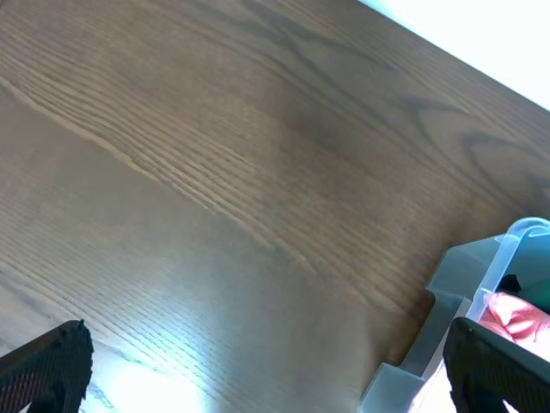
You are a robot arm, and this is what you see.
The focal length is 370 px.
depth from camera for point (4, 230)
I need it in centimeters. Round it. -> 42 cm
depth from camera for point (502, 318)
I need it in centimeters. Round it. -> 35 cm
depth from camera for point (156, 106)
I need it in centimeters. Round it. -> 46 cm
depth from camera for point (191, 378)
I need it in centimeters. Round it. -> 42 cm
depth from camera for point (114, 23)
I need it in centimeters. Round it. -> 47 cm
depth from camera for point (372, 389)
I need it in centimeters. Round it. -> 44 cm
